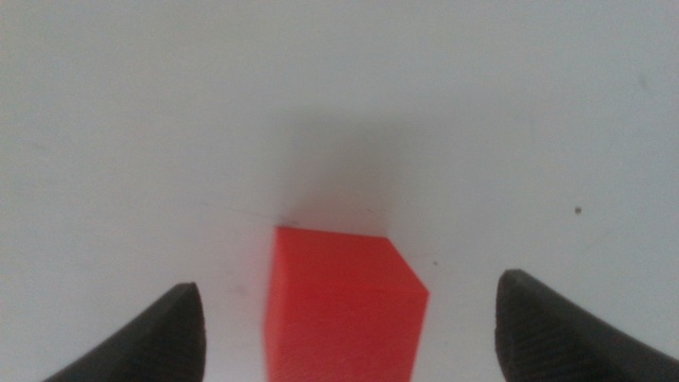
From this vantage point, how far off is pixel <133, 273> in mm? 176 millimetres
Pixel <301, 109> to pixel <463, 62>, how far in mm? 63 millimetres
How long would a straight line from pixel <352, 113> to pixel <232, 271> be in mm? 75 millimetres
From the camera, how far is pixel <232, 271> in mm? 183 millimetres
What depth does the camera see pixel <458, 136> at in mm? 187 millimetres
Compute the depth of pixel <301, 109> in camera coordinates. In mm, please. 173 millimetres
